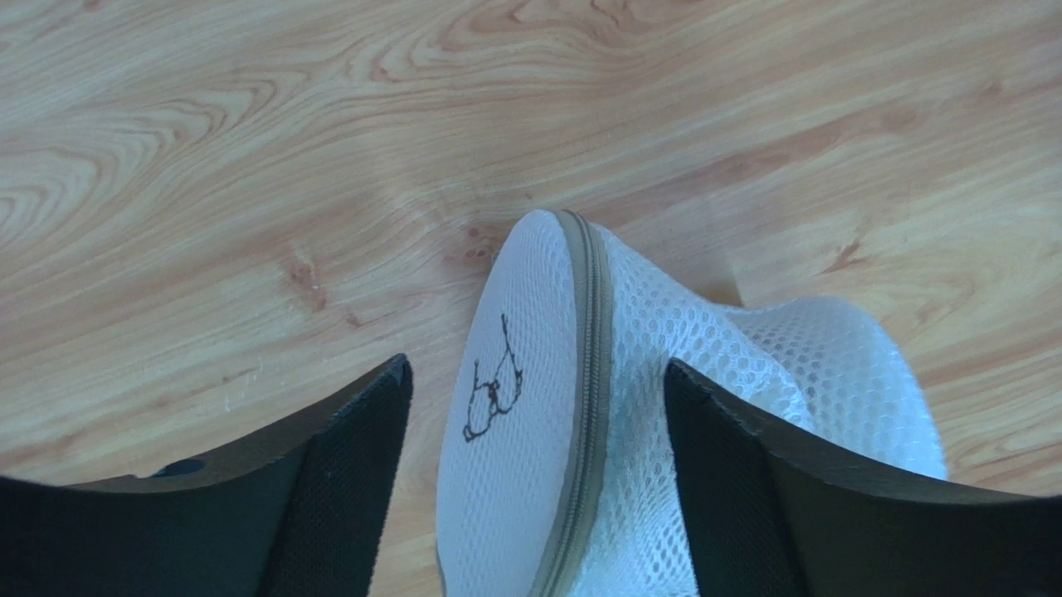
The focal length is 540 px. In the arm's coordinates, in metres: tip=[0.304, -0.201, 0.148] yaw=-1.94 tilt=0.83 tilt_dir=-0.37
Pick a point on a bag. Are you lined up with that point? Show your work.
Bag: at (558, 515)
Spot straight below the gripper: (538, 329)
Error right in the image ≈ 0.006 m
Error up in the image ≈ -0.035 m
Image right, in the arm's axes = (cos(yaw), sin(yaw)) = (cos(-1.94), sin(-1.94)) = (-0.361, -0.933)
Image up, in the arm's axes = (-sin(yaw), cos(yaw)) = (0.933, -0.361)
Move = error right × image right + error up × image up = 0.006 × (-0.361, -0.933) + (-0.035) × (0.933, -0.361) = (-0.035, 0.007) m
Target = tip + move = (0.304, -0.201) + (-0.035, 0.007) = (0.269, -0.194) m
Distance to move = √((-0.035)² + 0.007²) = 0.036 m
Lined up (within 0.02 m)? 0.036 ≥ 0.02, so no
